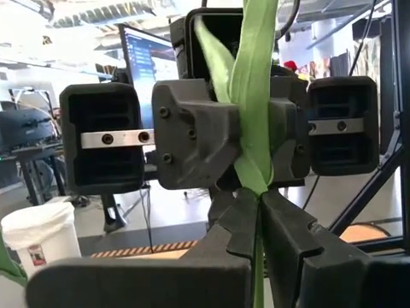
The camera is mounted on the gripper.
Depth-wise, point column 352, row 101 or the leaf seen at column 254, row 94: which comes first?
the leaf seen at column 254, row 94
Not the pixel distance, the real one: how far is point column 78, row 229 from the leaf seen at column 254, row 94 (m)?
approximately 3.665 m
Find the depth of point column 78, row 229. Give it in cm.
approximately 334.0 cm
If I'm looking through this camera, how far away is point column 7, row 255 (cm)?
approximately 36.3 cm
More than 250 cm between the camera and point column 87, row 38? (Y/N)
Y
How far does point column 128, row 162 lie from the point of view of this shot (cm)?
approximately 17.0 cm
